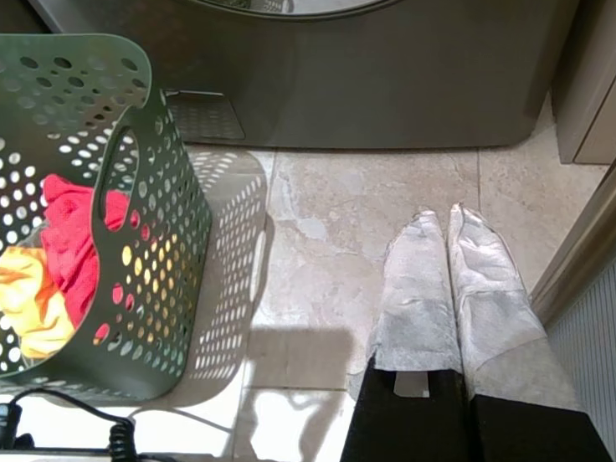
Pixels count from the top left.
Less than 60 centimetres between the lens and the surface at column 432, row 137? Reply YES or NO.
NO.

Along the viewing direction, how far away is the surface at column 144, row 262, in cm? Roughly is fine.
61 centimetres.

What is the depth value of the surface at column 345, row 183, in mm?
848 millimetres.

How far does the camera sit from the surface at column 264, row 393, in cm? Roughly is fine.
72 centimetres.

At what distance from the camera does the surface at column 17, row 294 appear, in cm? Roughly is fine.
70 centimetres.

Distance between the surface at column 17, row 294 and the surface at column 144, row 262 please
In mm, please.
195 millimetres.

